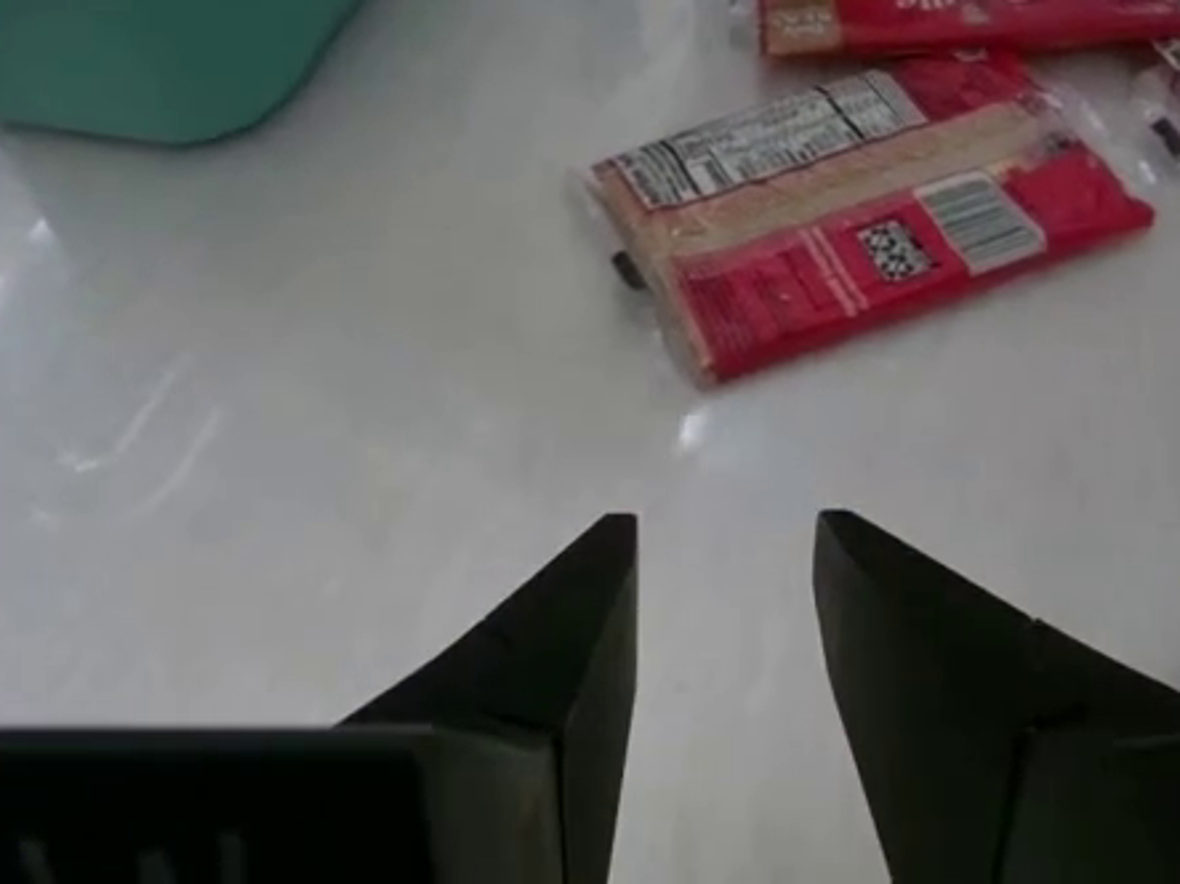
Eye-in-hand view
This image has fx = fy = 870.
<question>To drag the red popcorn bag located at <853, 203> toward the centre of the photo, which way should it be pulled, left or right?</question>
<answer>left</answer>
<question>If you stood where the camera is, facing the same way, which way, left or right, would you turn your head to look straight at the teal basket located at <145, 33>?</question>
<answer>left</answer>
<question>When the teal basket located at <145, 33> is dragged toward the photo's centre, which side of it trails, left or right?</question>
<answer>left</answer>
